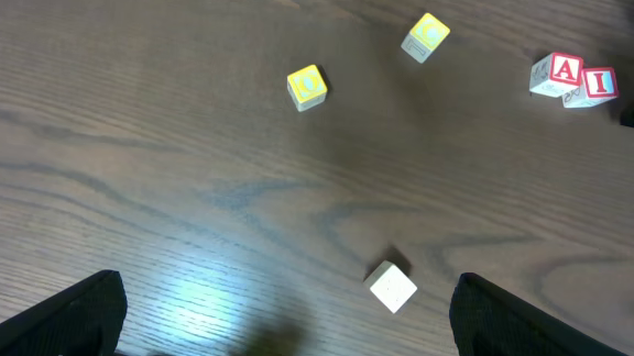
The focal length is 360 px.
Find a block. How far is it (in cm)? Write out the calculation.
Position in the image: (387, 281)
Opposite edges: (375, 270), (405, 300)
Apparent size = sqrt((405 - 375)^2 + (300 - 270)^2) = 42 px
True size: about 3.5 cm
Depth = focal length * true size / apparent size = 360 * 3.5 / 42 = 30.0 cm
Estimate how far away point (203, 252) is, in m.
0.344
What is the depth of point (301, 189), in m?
0.353
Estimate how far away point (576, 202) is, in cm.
34.9
